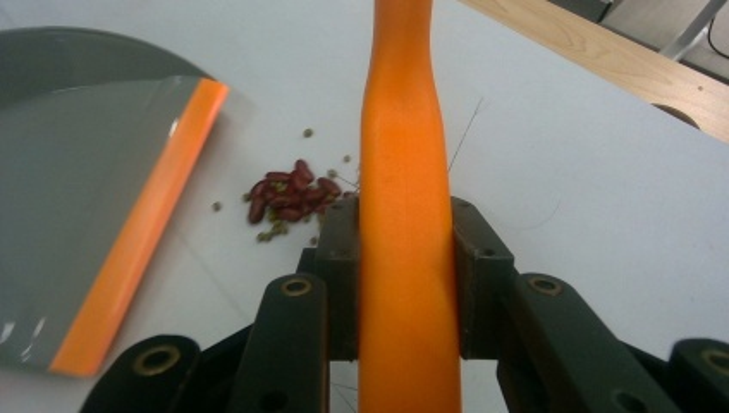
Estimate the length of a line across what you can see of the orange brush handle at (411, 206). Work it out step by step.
Actual span ~ 2.2 cm
Endpoints: (360, 206), (449, 206)
Span in the image = 449 - 360 = 89 px
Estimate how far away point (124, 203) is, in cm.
21.4
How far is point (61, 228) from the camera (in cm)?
20.6
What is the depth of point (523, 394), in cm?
6.6
